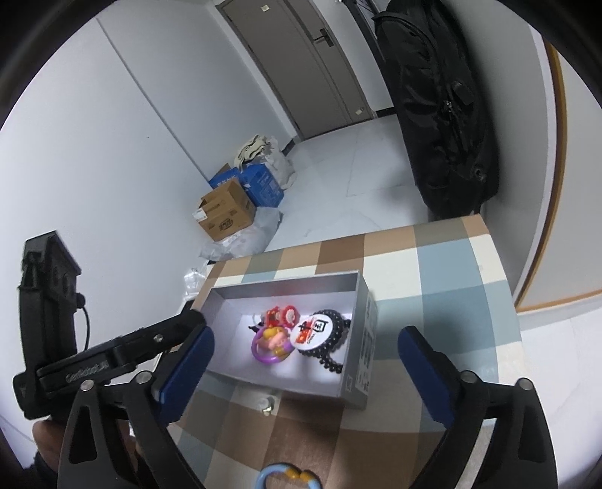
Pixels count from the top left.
**Question:** Is pixel (166, 162) out past 0.6 meters from the camera? Answer yes or no.
**Answer:** Yes

**Question:** Depth comparison between pixel (192, 362) and pixel (267, 438): which is farther?
**Answer:** Pixel (267, 438)

**Question:** distance pixel (192, 362) and pixel (350, 304)
Use m.
**Answer:** 0.153 meters

**Question:** Is pixel (119, 204) nearer to the camera than pixel (326, 277), or the other way round?
**Answer:** Pixel (326, 277)

**Question:** Can you tell me which is farther away, pixel (350, 304) or pixel (225, 99)?
**Answer:** Pixel (225, 99)

